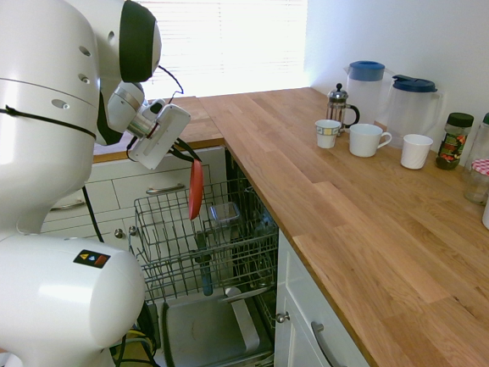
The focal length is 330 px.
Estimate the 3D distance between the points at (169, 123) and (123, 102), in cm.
17.2
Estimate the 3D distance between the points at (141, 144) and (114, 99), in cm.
18.0
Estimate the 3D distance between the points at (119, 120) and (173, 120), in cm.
18.2
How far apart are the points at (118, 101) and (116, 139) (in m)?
0.09
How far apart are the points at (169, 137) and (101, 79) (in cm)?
34.5
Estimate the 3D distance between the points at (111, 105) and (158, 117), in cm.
16.1
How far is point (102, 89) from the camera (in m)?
0.63
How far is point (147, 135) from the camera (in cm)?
92.0
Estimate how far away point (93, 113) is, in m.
0.67
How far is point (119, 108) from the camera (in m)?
0.77
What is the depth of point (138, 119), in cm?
88.1
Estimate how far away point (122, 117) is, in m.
0.78
